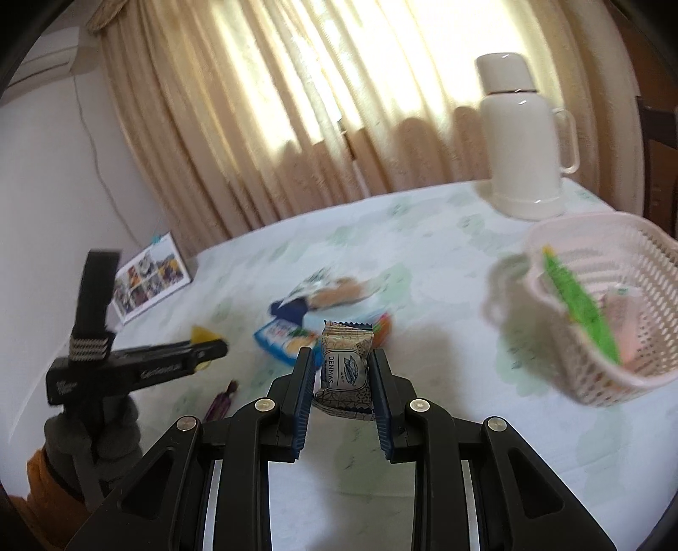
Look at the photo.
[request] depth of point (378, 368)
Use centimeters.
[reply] The camera is 10.0 cm from point (378, 368).
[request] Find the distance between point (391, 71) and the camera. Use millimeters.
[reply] I'd estimate 641 mm.
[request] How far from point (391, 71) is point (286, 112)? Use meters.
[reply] Around 0.393 m, point to point.
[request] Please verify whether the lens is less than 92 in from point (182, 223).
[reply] yes
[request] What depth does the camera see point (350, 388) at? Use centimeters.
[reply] I'd say 10.9 cm.
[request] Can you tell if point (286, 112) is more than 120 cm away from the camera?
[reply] no
